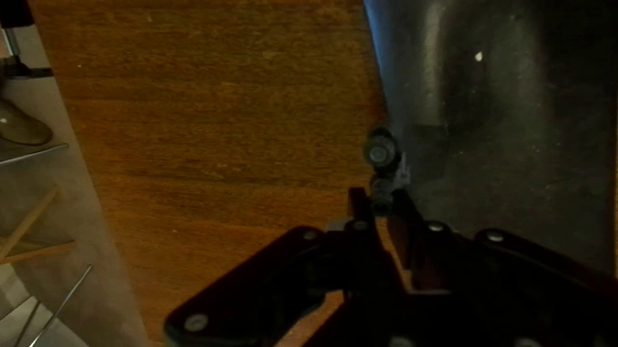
Tell me the distance from the viewpoint to the toy @ (x=380, y=153). Report lengths in metres. A rough figure will do.
0.15 m.
how far away is the spot at (x=192, y=132) from the camera in this shot
Report lengths in metres. A rough figure will do.
0.25 m.
Can you estimate how far the toy @ (x=380, y=153) is from the spot at (x=517, y=77)? Report lengths in metres. A rough figure will do.
0.08 m.
Guess how far the spot at (x=474, y=40) is from the lens. Report lengths in metres. A rough figure will do.
0.17 m.
how much deeper in the frame is the spot at (x=150, y=180) than the spot at (x=353, y=181)
Report lengths in metres. A rough figure will do.
0.05 m.
Find out if the spot at (x=517, y=77) is farther than 0.08 m from the camera
Write 1 for yes and 0 for no.
1
Need depth of the spot at (x=302, y=27) from the camera. Report lengths in metres. A rough figure will do.
0.20 m.
Where along the depth axis is the spot at (x=478, y=214), counting from the camera? Report lengths in metres. A rough figure will do.
0.21 m.
